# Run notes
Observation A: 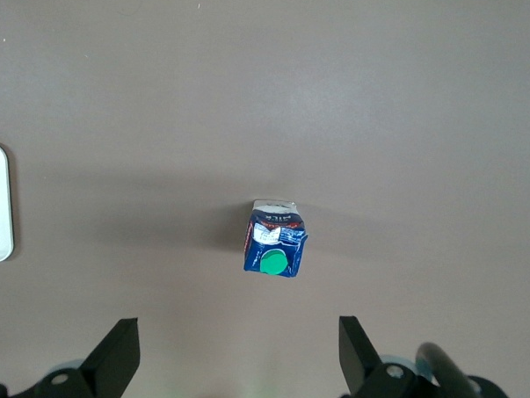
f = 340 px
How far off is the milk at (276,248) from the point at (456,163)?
~38.9 centimetres.
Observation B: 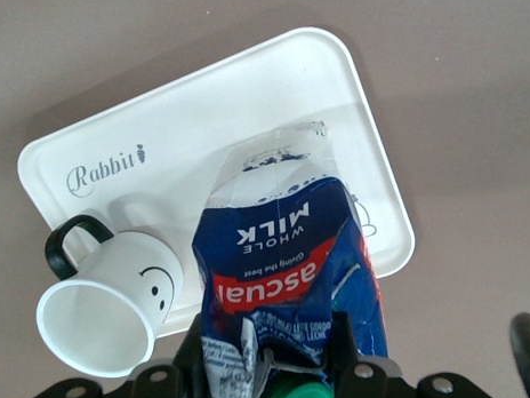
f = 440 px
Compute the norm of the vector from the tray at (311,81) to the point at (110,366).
~28.0 centimetres.
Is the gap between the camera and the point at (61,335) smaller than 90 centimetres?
Yes.
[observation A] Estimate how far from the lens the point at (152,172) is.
~59.7 centimetres.
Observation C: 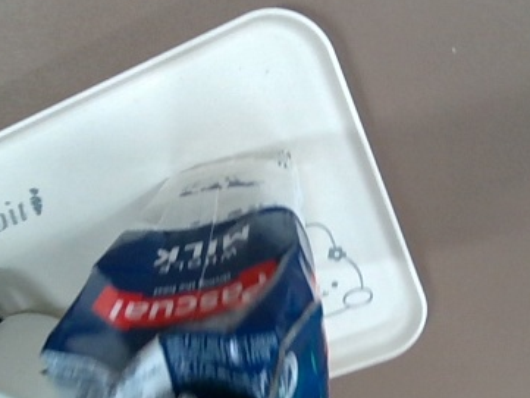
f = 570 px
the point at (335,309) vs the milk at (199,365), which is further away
The point at (335,309).
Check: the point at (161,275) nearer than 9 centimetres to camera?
No.
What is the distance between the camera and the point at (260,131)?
~31.8 centimetres.
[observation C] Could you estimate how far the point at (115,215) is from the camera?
~33.9 centimetres.
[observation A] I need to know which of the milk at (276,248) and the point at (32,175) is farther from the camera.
The point at (32,175).
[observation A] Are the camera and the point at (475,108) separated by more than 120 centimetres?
No.
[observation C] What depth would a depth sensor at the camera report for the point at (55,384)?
~15.1 centimetres.
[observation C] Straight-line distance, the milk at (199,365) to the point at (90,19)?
~23.2 centimetres.
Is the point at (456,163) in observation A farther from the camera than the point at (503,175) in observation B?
Yes.
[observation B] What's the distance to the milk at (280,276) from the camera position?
~14.4 centimetres.
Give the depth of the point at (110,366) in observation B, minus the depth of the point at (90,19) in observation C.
6.9 centimetres.
